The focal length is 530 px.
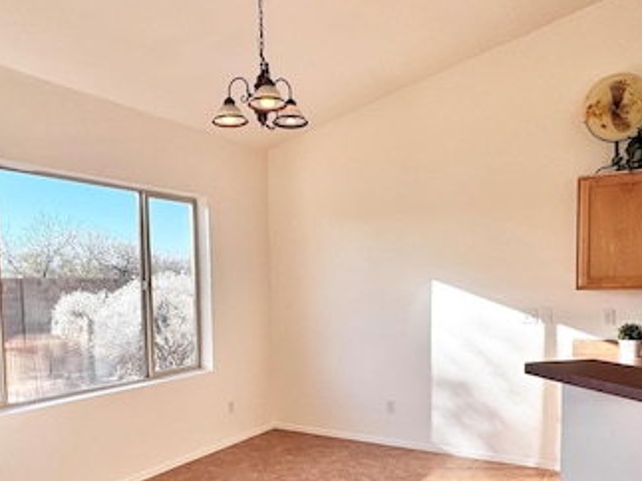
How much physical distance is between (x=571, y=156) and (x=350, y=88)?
1771 mm

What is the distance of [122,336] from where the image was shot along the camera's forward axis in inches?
156

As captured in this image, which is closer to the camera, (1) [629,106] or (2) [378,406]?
(1) [629,106]

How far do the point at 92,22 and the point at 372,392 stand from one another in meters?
3.66

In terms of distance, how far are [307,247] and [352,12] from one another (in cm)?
231

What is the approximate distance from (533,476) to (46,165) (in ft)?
13.5

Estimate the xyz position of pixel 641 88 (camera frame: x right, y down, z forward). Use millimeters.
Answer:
(2132, -969, 4085)

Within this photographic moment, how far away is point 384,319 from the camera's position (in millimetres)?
4932

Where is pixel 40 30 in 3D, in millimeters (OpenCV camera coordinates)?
(-1550, -1119, 3006)

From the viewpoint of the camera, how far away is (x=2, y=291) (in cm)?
313

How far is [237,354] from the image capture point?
4967 mm

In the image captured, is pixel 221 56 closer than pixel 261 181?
Yes

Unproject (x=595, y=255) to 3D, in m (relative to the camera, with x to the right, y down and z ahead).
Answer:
(1.82, 0.15, 3.84)

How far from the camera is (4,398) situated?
3.06 m

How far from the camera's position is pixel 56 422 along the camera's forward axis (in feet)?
10.6

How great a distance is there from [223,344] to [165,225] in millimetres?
1210

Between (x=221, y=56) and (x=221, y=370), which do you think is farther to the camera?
(x=221, y=370)

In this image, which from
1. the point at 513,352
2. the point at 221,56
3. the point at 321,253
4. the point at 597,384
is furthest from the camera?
the point at 321,253

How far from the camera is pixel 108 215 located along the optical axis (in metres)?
3.93

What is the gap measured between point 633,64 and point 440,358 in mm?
2511

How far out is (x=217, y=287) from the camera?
4793 millimetres

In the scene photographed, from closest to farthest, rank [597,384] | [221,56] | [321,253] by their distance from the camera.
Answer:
[597,384], [221,56], [321,253]

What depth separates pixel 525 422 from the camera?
4.29m
